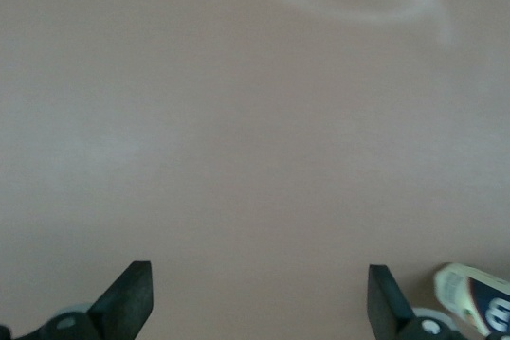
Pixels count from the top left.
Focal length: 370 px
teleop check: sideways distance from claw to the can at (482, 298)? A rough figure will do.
Right by 0.26 m
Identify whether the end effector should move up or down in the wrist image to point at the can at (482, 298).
Down
